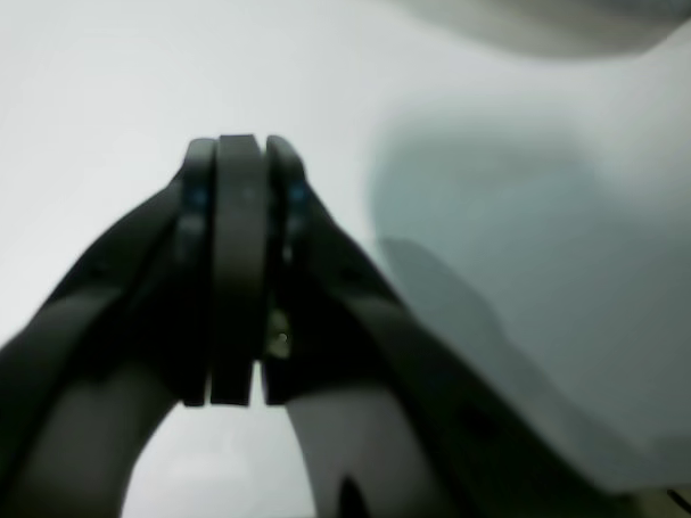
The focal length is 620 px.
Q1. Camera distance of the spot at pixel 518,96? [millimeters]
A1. approximately 162mm

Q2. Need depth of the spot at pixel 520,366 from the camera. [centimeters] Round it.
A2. approximately 16cm

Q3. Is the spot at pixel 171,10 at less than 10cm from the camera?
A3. no

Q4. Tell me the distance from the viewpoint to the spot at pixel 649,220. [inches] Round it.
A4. approximately 6in

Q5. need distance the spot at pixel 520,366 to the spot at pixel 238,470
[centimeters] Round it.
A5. approximately 8cm

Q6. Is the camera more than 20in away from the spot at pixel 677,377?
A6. no

